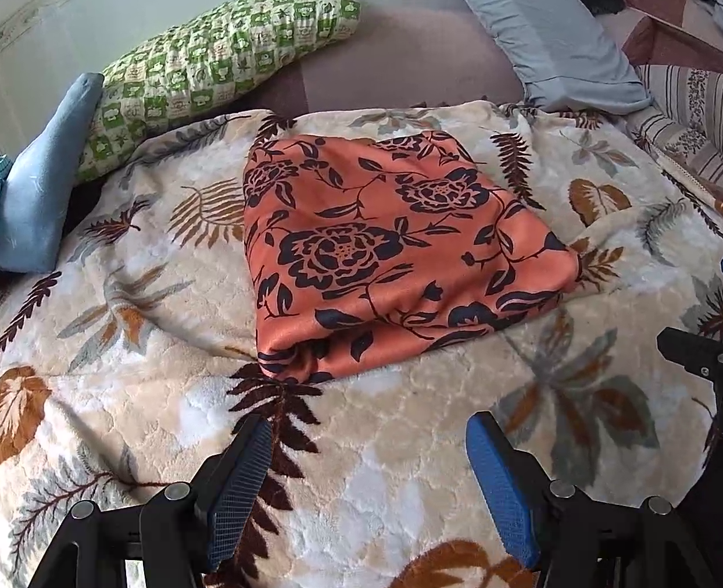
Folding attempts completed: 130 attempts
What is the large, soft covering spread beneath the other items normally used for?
It is normally used to keep a person warm while resting or sleeping.
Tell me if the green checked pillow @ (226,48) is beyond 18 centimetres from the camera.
yes
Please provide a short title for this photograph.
Floral Fabric on a Bed
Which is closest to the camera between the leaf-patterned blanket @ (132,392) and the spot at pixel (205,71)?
the leaf-patterned blanket @ (132,392)
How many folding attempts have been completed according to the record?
130 attempts
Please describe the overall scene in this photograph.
An orange cloth item with a dark floral pattern lies on a cream blanket decorated with leaves. Pillows or cushions in green, blue and other colours are arranged around the far edge. Two black gripper fingers with blue pads extend into view from the bottom.
